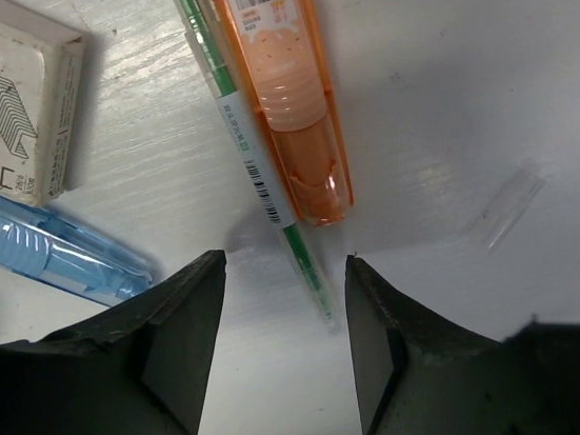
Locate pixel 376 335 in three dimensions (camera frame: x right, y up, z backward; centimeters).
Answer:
(1.8, -2.4, -8.5)

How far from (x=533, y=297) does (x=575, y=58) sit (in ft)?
0.30

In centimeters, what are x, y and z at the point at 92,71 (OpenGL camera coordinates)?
(-6.2, 4.6, -13.0)

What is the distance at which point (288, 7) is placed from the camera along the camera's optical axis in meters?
0.11

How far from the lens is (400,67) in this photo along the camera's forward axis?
0.13 m

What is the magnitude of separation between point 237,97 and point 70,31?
5.2 cm

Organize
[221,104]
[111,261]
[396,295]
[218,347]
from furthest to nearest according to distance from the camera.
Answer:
[218,347] > [111,261] > [221,104] > [396,295]

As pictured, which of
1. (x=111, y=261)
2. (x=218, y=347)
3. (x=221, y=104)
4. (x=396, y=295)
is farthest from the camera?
(x=218, y=347)

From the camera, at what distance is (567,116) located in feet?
0.44

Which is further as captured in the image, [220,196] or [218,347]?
[218,347]

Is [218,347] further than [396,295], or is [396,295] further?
[218,347]

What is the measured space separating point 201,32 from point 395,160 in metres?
0.07

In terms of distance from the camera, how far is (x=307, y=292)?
0.17 m

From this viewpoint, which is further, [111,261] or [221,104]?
[111,261]

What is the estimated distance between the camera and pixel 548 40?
125mm

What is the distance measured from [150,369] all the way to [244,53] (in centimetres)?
8.6

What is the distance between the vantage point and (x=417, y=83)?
131mm

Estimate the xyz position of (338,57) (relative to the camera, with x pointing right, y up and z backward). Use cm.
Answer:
(1.5, 5.0, -12.8)

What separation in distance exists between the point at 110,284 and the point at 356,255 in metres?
0.09

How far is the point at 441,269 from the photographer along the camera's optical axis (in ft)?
0.53

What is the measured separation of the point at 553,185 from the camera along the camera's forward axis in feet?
0.48

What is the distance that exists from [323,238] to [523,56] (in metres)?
0.09

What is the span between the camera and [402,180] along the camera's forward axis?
14.5cm
